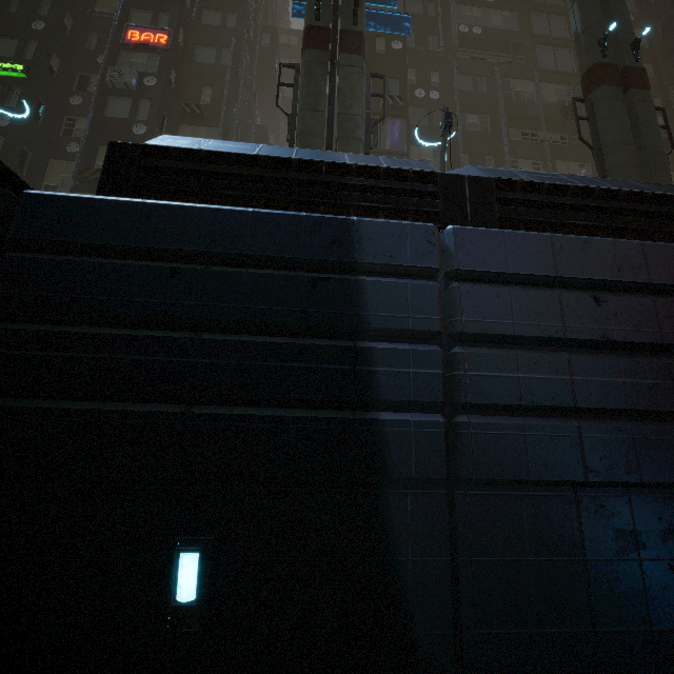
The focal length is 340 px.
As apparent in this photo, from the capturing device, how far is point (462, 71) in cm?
2111

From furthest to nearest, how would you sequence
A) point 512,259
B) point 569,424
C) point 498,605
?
point 512,259 > point 569,424 > point 498,605

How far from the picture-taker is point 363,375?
171 inches

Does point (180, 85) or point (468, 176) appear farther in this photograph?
point (180, 85)

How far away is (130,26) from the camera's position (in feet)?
58.3

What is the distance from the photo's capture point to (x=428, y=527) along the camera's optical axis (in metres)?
4.16

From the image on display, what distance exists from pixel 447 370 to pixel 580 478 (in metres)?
2.09

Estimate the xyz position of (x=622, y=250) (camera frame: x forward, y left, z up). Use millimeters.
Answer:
(5203, -4415, 1341)

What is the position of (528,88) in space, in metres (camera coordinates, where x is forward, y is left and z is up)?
(21.34, -12.11, 15.71)

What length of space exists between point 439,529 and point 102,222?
5.92 m

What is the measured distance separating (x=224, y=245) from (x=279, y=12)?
42.7 meters

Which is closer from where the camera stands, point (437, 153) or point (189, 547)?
point (189, 547)

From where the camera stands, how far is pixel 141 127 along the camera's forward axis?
53.6 feet

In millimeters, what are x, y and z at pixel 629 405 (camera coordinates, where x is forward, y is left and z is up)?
(4574, -3967, -936)

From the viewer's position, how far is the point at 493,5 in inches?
900

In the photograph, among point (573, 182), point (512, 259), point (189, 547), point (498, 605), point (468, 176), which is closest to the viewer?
point (189, 547)

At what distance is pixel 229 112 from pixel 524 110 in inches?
700

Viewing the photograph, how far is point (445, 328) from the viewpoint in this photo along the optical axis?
4.86 m

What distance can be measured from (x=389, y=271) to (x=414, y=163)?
2876mm

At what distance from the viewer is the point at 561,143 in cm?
2169

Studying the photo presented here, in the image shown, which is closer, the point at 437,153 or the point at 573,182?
the point at 573,182

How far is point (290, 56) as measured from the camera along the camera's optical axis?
105 ft

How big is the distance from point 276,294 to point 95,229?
2.57 m
